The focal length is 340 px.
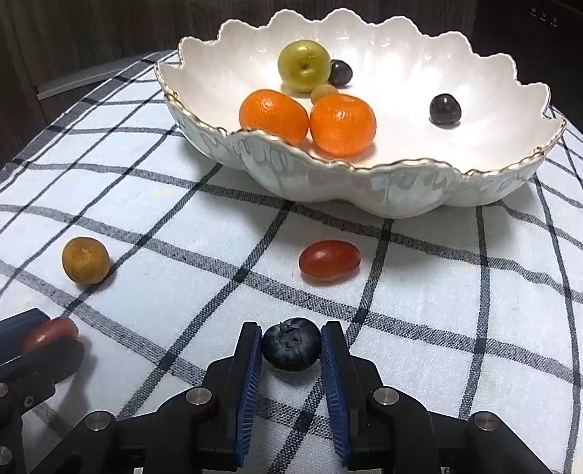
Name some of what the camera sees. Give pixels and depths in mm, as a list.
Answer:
- blueberry (291, 345): 114 mm
- bowl (395, 187): 128 mm
- checked cloth (505, 302): 148 mm

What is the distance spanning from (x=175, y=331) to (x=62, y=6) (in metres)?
0.709

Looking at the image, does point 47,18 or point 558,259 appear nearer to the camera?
point 558,259

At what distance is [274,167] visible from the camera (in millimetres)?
140

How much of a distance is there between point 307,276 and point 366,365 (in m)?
0.074

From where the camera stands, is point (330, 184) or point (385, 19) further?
point (385, 19)

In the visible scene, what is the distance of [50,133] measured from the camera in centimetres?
26.6

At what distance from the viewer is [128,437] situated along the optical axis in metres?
0.065

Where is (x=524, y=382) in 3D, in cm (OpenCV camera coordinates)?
(10.7, 6.6, 11.8)

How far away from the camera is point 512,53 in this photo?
19.27 inches

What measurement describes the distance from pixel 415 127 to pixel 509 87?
0.308ft

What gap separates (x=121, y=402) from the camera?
4.65 inches

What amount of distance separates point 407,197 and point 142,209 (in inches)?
6.13

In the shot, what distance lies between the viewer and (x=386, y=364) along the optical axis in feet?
0.434

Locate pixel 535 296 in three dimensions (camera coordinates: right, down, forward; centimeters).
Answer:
(13.3, 3.2, 14.8)

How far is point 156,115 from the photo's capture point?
27.8 cm

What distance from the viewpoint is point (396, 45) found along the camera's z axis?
29.8 centimetres

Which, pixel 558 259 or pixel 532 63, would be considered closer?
pixel 558 259
